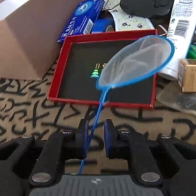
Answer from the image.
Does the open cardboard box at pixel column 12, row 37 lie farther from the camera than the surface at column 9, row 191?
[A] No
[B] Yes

[B]

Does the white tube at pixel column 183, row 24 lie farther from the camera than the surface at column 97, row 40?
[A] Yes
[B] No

[B]

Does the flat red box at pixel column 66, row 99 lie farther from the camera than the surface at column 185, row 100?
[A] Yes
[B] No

[A]

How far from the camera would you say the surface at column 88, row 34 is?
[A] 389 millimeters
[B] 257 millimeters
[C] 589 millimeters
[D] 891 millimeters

[B]

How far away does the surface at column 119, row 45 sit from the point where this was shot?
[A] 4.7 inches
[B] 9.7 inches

[B]

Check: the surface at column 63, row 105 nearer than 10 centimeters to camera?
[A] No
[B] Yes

[A]

